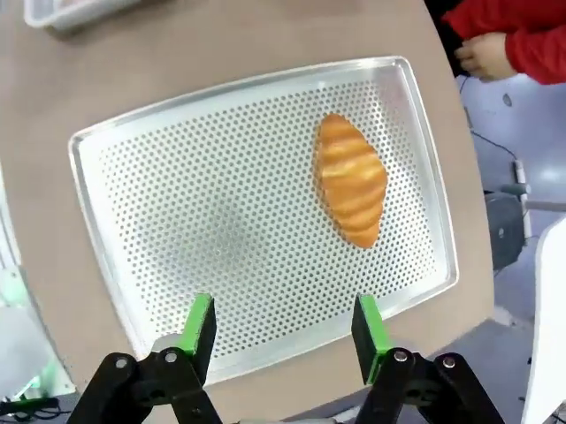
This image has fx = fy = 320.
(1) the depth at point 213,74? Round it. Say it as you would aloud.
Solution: Thirty-two centimetres.
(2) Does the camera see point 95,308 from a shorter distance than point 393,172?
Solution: Yes.
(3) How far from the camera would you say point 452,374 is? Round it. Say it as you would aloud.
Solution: Eight centimetres.
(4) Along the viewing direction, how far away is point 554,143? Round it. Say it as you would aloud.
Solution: One hundred fifty-seven centimetres.
